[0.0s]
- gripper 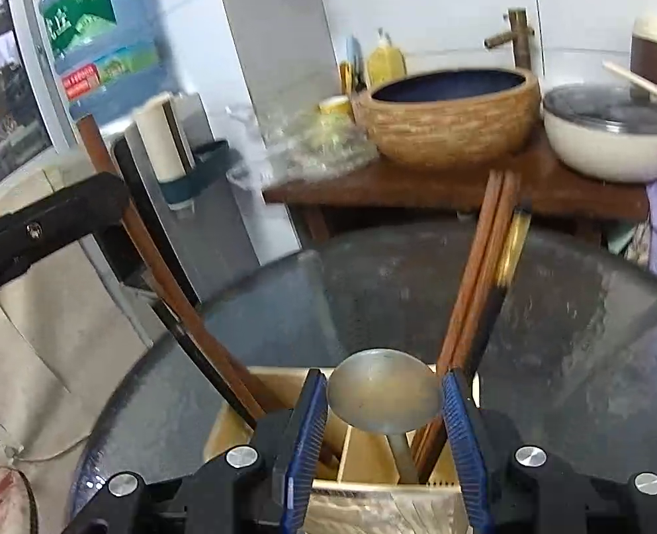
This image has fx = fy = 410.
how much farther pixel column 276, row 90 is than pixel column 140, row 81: 12.8 cm
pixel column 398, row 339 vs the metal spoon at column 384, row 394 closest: The metal spoon at column 384, row 394
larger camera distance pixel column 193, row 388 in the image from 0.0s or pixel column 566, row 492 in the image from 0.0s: Pixel column 193, row 388 in the image from 0.0s
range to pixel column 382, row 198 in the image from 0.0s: 78.1 cm
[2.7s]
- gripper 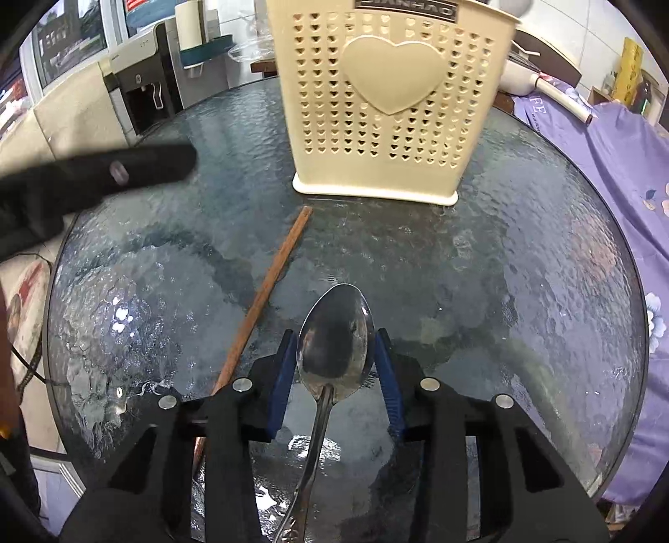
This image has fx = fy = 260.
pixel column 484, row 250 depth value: 16.6 cm
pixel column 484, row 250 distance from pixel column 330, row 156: 13.0 cm
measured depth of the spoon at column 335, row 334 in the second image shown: 11.8 cm
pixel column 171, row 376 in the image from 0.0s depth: 50.1 cm
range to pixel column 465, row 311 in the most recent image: 14.0 cm
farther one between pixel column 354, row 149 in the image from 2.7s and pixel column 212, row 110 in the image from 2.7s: Pixel column 212, row 110 in the image from 2.7s
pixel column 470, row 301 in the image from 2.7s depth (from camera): 14.4 cm
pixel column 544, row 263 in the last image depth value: 15.9 cm
